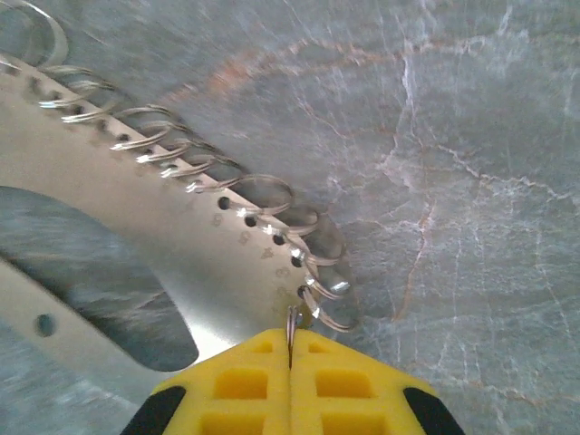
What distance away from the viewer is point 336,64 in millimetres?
122

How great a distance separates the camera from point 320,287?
11.9 cm

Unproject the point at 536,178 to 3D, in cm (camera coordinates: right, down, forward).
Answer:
(8.2, -1.2, 11.8)

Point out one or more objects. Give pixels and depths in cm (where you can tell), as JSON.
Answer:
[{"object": "flat metal plate", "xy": [136, 236], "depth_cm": 12.5}, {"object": "thin keyring", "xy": [291, 317]}, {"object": "worktop", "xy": [471, 181], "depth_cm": 11.9}]

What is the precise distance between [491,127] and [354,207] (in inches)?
2.11

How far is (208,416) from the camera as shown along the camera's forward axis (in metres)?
0.058

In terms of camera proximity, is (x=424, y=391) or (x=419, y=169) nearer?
(x=424, y=391)

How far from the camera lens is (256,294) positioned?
0.121 m

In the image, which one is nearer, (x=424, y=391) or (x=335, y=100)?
(x=424, y=391)

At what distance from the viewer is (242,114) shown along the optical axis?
12.4cm

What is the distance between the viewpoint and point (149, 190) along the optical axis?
0.123 meters

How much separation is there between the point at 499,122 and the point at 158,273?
0.129 m

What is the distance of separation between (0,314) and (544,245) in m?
0.193

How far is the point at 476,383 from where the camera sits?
0.389ft

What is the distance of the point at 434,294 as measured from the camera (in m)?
0.120

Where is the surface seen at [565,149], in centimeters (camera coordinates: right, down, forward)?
(9.1, -2.2, 11.8)

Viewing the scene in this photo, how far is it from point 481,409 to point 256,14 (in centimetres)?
15.6
